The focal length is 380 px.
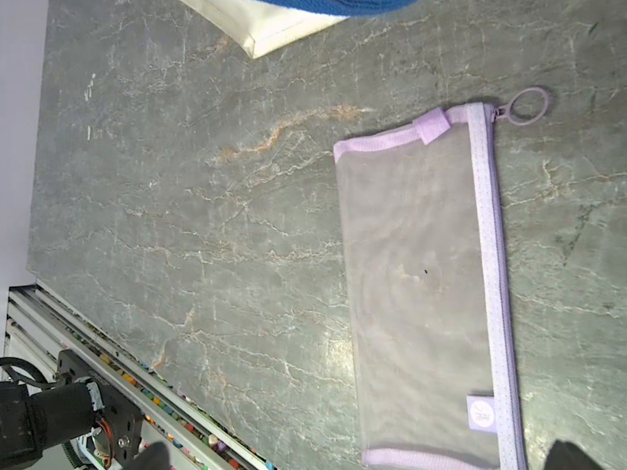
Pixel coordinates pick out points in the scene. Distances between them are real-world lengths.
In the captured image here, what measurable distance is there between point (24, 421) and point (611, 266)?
554 millimetres

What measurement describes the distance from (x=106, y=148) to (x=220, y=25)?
11.02 inches

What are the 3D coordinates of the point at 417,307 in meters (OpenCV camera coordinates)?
(0.073, 0.047, 0.259)

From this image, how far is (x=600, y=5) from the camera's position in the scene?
7.73 inches

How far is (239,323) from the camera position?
370 millimetres

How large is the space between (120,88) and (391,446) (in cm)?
47.6

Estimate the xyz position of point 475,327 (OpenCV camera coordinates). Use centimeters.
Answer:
(10.5, 5.5, 23.4)

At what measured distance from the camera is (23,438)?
0.43 meters

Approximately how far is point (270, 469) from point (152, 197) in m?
0.30

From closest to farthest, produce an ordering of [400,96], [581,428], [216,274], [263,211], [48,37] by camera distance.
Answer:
[581,428] → [400,96] → [263,211] → [216,274] → [48,37]

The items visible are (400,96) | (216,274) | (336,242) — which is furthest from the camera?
(216,274)

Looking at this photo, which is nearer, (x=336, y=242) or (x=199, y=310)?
(x=336, y=242)

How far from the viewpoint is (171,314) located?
1.425 ft

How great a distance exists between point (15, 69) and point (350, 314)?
0.63 m

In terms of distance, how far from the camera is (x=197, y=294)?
1.335 ft

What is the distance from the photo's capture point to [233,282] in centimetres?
37.4

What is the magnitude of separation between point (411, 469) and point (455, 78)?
251 mm

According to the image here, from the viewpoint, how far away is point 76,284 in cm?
56.9

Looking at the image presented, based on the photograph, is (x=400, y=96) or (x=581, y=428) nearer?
(x=581, y=428)

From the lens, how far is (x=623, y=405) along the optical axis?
0.610 ft

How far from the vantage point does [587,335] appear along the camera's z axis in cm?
19.7

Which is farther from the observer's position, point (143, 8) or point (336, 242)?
point (143, 8)

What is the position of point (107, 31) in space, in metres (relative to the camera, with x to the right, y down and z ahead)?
(-0.251, -0.234, 0.519)
